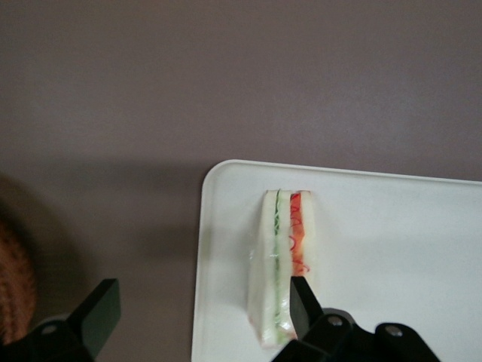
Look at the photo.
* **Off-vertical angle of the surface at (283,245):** 48°
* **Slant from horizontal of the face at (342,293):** 0°
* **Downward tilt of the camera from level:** 83°
